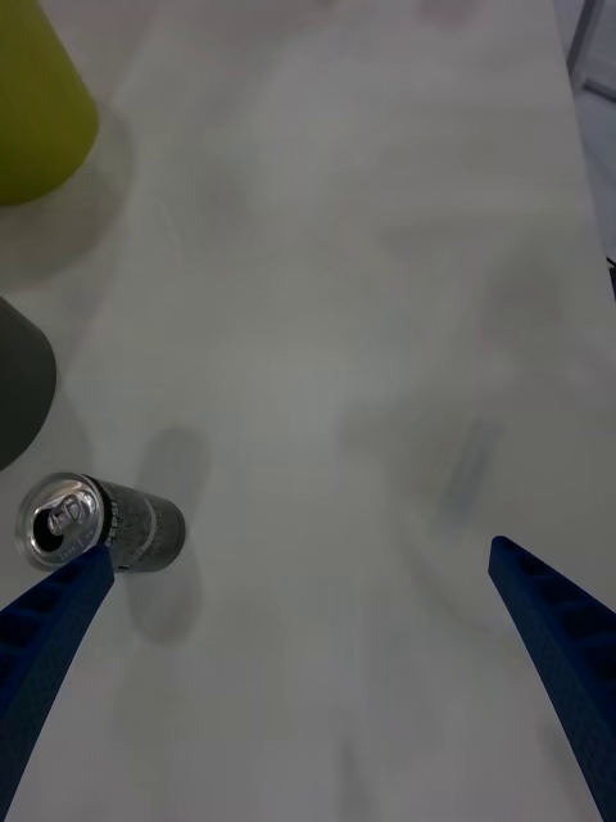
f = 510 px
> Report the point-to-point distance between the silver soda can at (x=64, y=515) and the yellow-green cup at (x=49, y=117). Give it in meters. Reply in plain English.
The segment joining the silver soda can at (x=64, y=515) and the yellow-green cup at (x=49, y=117) has a length of 0.369 m.
